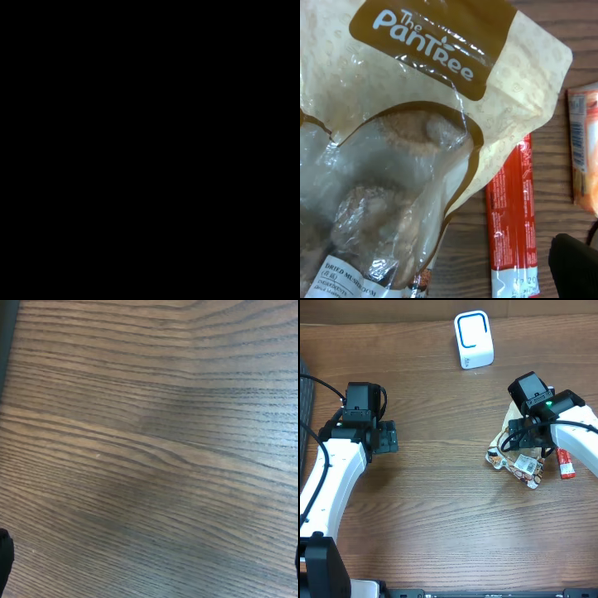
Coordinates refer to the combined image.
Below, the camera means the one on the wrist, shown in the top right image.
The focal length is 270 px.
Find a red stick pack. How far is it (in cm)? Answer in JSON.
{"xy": [512, 217], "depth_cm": 16.0}
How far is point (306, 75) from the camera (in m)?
0.130
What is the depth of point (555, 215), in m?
0.175
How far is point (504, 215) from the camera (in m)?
0.160
